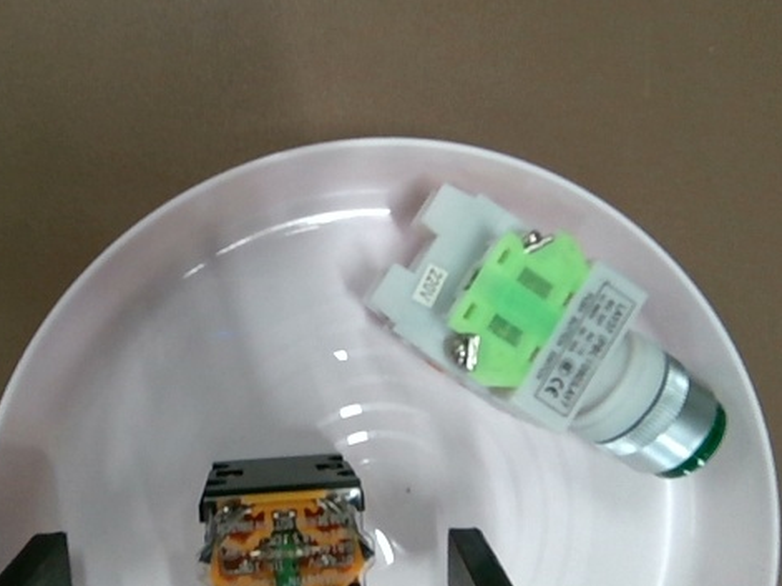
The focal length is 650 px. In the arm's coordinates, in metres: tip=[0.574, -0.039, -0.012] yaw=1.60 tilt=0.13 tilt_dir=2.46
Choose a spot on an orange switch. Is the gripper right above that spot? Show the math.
Orange switch: pixel (283, 570)
Spot straight below the gripper: (258, 541)
Error right in the image ≈ 0.004 m
Error up in the image ≈ 0.006 m, after correcting for the viewing angle (in raw pixels, the point is below the landing spot)
Image right, in the arm's axes = (cos(yaw), sin(yaw)) = (cos(1.60), sin(1.60)) = (-0.029, 1.000)
Image up, in the arm's axes = (-sin(yaw), cos(yaw)) = (-1.000, -0.029)
Move = error right × image right + error up × image up = 0.004 × (-0.029, 1.000) + 0.006 × (-1.000, -0.029) = (-0.006, 0.004) m
Target = tip + move = (0.574, -0.039) + (-0.006, 0.004) = (0.568, -0.035) m
Length of the move = √((-0.006)² + 0.004²) = 0.007 m
Lined up (within 0.02 m)? 0.007 < 0.02, so yes
